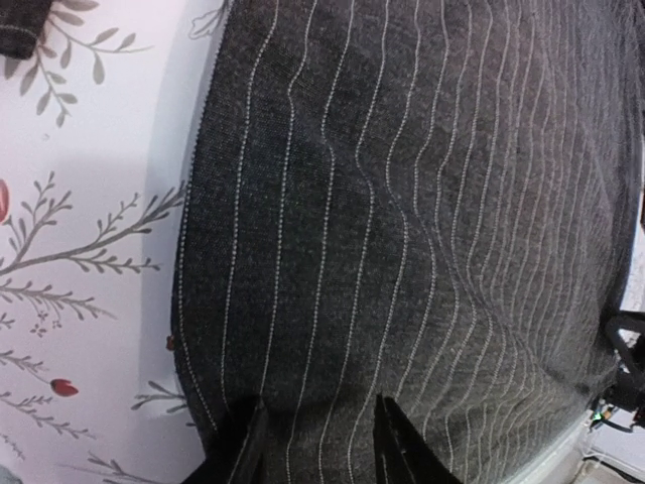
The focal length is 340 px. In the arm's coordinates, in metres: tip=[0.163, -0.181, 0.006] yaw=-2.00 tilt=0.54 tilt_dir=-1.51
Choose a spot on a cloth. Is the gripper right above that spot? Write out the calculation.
Cloth: pixel (410, 212)
Where the gripper would land: (310, 399)
Gap right in the picture ≈ 0.038 m
Gap up in the picture ≈ 0.056 m
Picture right, in the arm's axes = (cos(yaw), sin(yaw)) = (cos(-2.00), sin(-2.00)) = (-0.416, -0.909)
Picture up, in the arm's axes = (-sin(yaw), cos(yaw)) = (0.909, -0.416)
Move = gap right × picture right + gap up × picture up = 0.038 × (-0.416, -0.909) + 0.056 × (0.909, -0.416) = (0.035, -0.058) m
New position = tip + move = (0.163, -0.181) + (0.035, -0.058) = (0.198, -0.239) m
Distance to move = √(0.035² + (-0.058)²) = 0.068 m
Lined up (within 0.02 m)? 0.068 ≥ 0.02, so no
